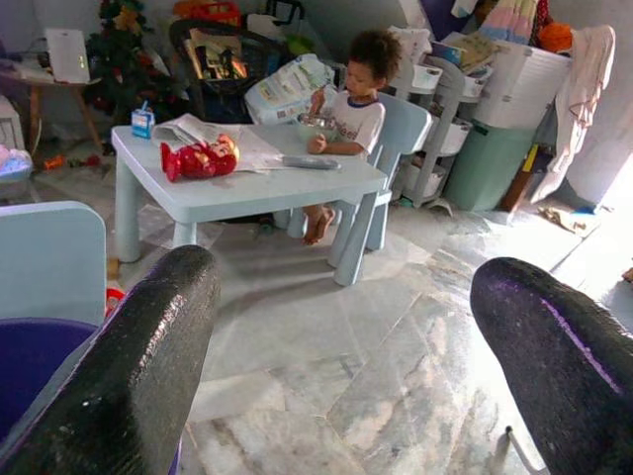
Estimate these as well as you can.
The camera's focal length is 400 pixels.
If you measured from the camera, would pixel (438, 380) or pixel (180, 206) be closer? pixel (180, 206)
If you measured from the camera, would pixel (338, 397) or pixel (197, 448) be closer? pixel (197, 448)
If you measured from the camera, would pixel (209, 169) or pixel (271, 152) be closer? pixel (209, 169)
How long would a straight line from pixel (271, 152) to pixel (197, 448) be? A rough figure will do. 805 mm
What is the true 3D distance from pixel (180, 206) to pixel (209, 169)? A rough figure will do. 129 mm
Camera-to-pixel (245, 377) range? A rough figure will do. 1057 mm
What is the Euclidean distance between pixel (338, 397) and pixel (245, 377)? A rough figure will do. 253 mm
